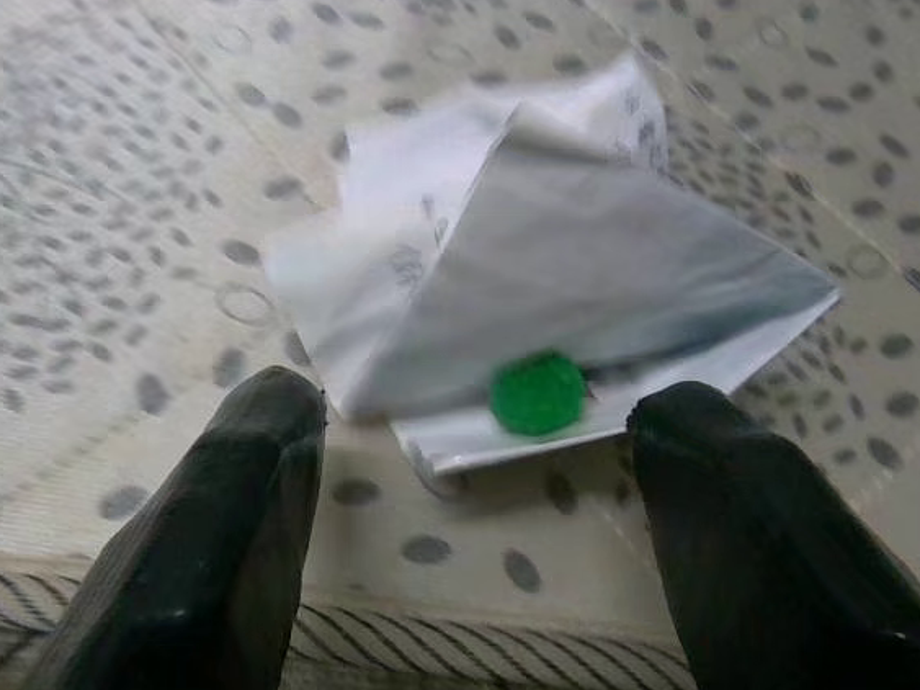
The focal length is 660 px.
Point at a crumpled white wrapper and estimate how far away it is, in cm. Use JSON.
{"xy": [551, 301], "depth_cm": 12.0}
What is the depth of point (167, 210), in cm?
14.7
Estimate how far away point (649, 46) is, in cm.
18.3
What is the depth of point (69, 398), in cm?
12.9
